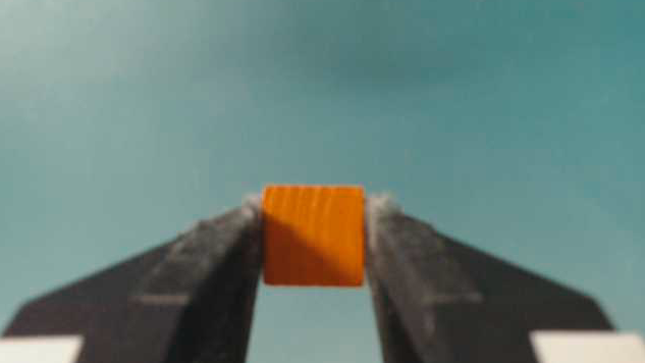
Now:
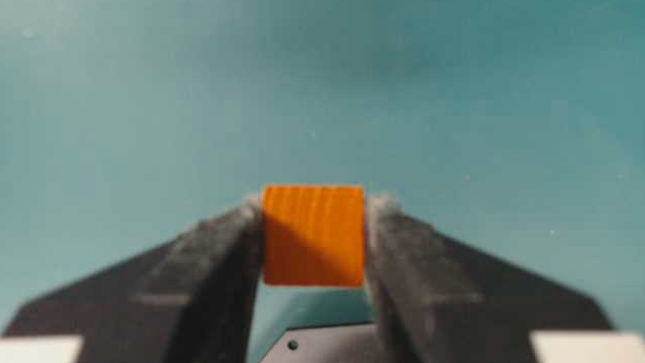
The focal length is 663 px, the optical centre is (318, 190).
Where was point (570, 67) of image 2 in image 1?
[577, 155]
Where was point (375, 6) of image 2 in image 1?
[381, 92]
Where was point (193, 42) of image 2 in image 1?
[197, 127]
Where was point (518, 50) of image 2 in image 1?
[525, 137]
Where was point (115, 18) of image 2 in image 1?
[119, 103]
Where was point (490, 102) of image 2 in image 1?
[497, 189]
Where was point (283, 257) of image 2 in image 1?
moved
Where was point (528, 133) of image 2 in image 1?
[536, 221]
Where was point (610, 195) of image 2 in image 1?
[620, 284]
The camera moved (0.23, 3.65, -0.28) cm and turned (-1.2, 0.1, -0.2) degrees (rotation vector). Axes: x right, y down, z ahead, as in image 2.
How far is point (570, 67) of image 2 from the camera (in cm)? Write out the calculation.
In image 1: (577, 155)
Lens distortion: small
With the camera's turn undone = (577, 155) rotated by (1.2, -0.1, 0.2) degrees = (576, 142)
Parallax in y = 142 - 67 = 75 px
Pixels from centre = 142 - 190 = -48 px
Depth = (focal length * move down - pixels from centre * move ahead) / parallax = (663 * 3.65 - (-48) * (-0.28)) / 75 = (2419.95 - 13.44) / 75 = 2406.51 / 75 = 32.1 cm
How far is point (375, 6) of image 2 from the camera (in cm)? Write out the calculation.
In image 1: (381, 92)
Lens distortion: small
With the camera's turn undone = (381, 92) rotated by (1.2, -0.1, 0.2) degrees = (380, 78)
Parallax in y = 78 - 6 = 72 px
Pixels from centre = 78 - 190 = -112 px
Depth = (focal length * move down - pixels from centre * move ahead) / parallax = (663 * 3.65 - (-112) * (-0.28)) / 72 = (2419.95 - 31.36) / 72 = 2388.59 / 72 = 33.2 cm
